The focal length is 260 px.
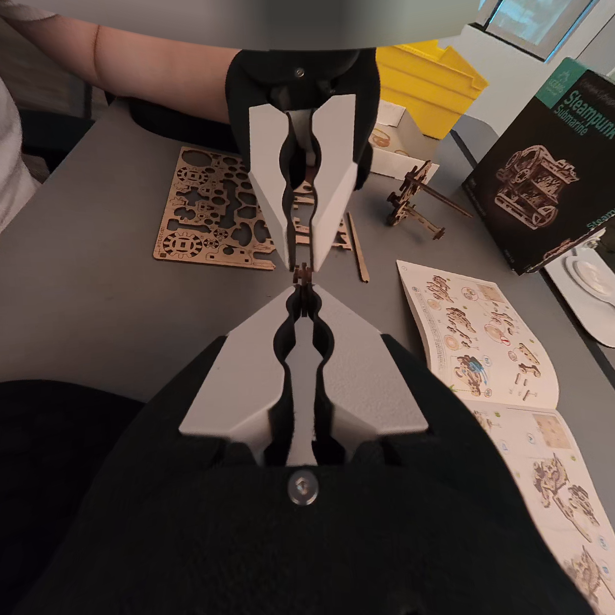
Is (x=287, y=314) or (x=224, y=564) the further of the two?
(x=287, y=314)

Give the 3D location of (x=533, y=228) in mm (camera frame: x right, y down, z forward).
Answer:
(287, -101, 328)

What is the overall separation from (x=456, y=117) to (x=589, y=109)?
0.838ft

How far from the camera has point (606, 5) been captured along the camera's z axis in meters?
2.01

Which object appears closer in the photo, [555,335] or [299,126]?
[299,126]

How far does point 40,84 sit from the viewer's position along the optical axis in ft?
4.47

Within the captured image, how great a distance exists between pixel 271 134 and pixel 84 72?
0.29 meters

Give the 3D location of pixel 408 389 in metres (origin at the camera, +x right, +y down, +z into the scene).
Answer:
(0.029, 0.024, 0.075)

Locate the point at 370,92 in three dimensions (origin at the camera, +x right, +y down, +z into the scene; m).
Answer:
(0.036, -0.124, 0.148)

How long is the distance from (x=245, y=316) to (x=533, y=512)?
0.837ft

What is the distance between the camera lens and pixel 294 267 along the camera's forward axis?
0.517 ft

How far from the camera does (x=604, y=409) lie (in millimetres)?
262

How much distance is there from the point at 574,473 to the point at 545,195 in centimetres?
30.3

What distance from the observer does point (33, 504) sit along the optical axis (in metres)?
0.11

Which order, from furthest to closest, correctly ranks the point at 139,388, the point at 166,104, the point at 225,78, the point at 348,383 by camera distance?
the point at 166,104, the point at 225,78, the point at 139,388, the point at 348,383

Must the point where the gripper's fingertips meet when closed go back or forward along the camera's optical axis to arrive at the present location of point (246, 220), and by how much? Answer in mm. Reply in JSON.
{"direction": "forward", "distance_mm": 102}

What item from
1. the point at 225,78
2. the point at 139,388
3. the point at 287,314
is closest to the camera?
the point at 287,314

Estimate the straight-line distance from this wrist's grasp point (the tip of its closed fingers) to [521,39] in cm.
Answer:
357.8

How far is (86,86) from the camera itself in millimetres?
1072

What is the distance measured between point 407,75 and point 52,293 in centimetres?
56.8

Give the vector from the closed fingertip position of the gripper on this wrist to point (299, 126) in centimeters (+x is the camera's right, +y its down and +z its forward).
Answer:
(-0.4, -11.3, 2.7)

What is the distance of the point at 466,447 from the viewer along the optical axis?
0.198ft

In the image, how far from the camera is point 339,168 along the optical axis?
0.15m

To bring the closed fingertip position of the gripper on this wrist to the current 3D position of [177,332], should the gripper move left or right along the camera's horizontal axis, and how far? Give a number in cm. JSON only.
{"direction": "left", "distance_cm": 9.1}

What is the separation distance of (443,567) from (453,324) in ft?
0.78

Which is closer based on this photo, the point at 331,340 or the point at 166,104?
the point at 331,340

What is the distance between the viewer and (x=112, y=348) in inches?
6.59
